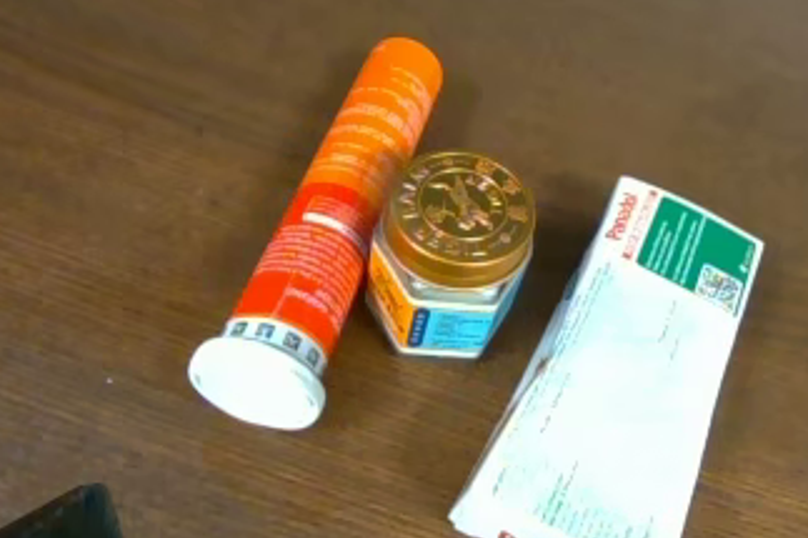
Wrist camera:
### Were the orange bottle @ 258,364 moved across to the gripper's other side, would it appear right of the gripper in the image?
yes

### An arrow drawn on the photo from the gold-capped jar @ 454,238 to the orange bottle @ 258,364 points which way horizontally, left or right?
left

### After flipping this image so top swaps with bottom, is the carton @ 581,486 on the left or right?
right

